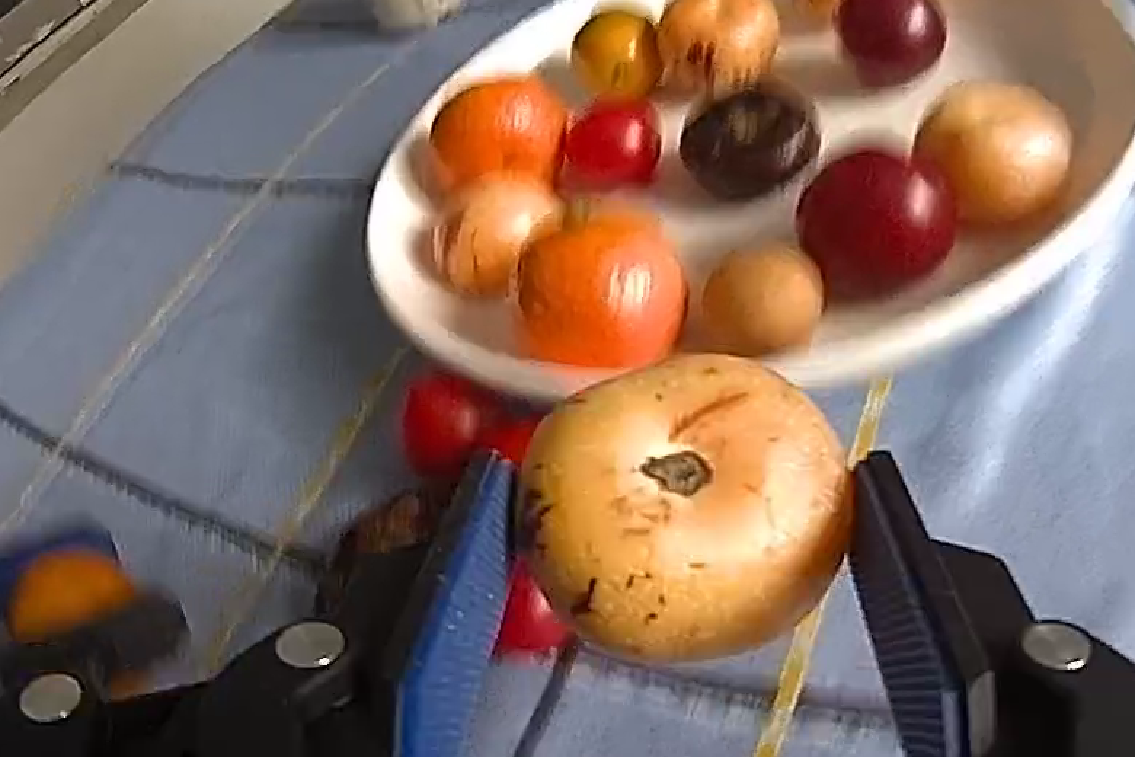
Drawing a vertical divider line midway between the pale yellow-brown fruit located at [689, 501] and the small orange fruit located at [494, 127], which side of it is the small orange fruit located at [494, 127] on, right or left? left
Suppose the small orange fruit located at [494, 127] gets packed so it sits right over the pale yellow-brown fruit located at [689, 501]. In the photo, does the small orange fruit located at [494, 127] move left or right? right
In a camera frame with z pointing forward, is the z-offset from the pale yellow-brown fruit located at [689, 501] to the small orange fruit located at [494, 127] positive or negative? positive
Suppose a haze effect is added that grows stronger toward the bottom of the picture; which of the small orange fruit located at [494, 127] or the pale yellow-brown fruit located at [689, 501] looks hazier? the pale yellow-brown fruit
